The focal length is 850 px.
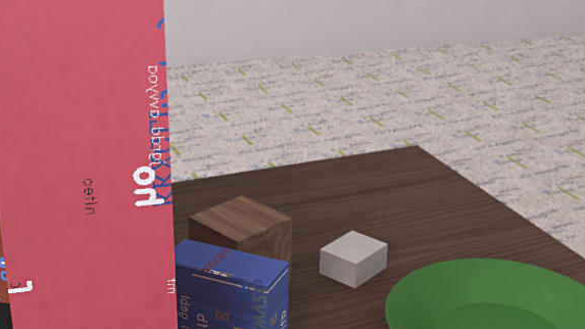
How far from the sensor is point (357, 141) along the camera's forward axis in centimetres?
269.7

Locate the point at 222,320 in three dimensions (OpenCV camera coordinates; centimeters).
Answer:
(-4.0, 8.8, 48.2)

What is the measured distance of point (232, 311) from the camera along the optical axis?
47.7 centimetres

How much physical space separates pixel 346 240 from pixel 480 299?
0.111 meters

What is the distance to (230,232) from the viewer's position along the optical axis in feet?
1.938

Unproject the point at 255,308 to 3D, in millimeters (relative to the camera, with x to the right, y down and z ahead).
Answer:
(-20, 79, 469)

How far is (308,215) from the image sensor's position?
73.5 cm

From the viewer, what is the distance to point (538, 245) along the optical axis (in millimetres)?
688

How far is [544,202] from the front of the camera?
2295 mm

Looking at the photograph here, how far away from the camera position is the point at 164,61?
0.273 m

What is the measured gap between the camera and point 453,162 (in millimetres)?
2545

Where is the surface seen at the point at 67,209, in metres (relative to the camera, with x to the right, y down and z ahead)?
(-0.074, 0.015, 0.284)

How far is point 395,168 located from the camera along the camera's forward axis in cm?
83.3

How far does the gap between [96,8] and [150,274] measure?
0.096 m
